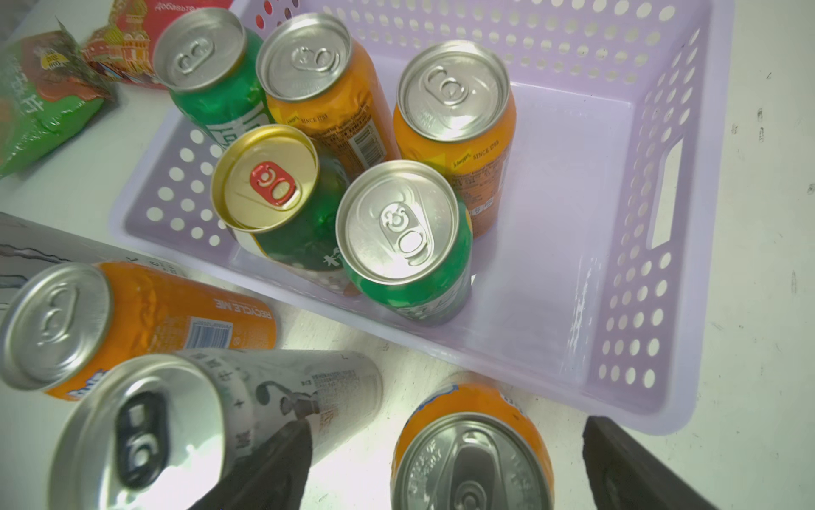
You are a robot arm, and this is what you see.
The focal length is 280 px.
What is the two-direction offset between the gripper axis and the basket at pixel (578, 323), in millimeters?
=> Right 112 mm; down 43 mm
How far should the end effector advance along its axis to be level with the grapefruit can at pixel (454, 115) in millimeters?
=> Approx. 88 mm
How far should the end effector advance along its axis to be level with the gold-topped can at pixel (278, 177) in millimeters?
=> Approx. 76 mm
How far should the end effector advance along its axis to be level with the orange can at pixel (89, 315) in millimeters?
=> Approx. 39 mm
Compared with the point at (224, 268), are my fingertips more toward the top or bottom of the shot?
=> Bottom
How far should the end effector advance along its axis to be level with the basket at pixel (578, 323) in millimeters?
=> Approx. 113 mm
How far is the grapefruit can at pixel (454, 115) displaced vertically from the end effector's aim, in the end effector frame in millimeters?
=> Up 87 mm
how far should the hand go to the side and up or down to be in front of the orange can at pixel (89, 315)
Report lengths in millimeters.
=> Left 150 mm; up 14 mm
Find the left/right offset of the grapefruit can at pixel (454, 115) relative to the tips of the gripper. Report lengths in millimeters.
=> Right 12 mm
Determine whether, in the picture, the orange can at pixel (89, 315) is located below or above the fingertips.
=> Above
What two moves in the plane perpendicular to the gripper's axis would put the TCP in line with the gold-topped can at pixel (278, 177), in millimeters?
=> Left 73 mm; up 62 mm
